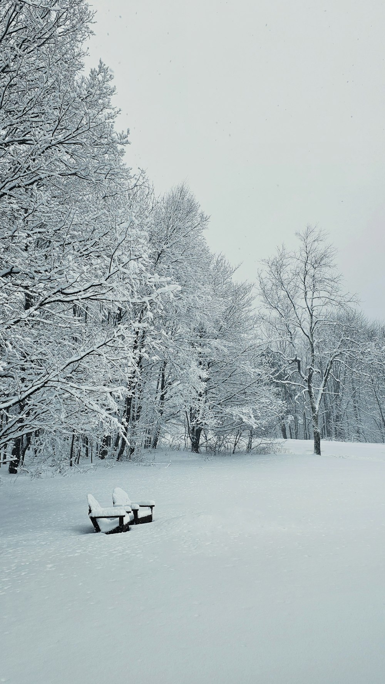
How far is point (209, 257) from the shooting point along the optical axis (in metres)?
18.8

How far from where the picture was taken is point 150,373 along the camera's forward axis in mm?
16734

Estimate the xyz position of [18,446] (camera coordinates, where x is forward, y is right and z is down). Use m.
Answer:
(11.64, -5.55, 3.32)

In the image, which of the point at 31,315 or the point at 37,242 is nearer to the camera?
the point at 31,315

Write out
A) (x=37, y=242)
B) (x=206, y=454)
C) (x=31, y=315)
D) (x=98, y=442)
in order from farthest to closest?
(x=206, y=454) → (x=98, y=442) → (x=37, y=242) → (x=31, y=315)

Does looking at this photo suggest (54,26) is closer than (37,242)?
Yes

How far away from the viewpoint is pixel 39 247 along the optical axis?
10.3 m

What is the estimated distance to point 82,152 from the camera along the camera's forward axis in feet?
21.6

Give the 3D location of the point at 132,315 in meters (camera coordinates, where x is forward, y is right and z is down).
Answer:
(14.59, -2.40, -1.07)

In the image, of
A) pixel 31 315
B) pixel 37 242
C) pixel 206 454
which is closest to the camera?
pixel 31 315

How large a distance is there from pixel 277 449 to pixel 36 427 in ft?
50.5

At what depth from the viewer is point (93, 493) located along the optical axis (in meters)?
9.18

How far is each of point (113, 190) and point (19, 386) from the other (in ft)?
13.6

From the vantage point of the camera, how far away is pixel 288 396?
114ft

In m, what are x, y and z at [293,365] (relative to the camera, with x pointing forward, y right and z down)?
(22.88, 6.30, 1.48)

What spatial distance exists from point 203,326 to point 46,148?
1229 centimetres

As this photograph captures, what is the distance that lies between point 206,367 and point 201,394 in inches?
58.2

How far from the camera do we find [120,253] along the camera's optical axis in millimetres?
6441

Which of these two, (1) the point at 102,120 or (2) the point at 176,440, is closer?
(1) the point at 102,120

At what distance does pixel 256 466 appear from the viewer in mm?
13727

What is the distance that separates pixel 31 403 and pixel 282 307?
617 inches

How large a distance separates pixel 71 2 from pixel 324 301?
15449 millimetres

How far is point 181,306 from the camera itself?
1495 centimetres
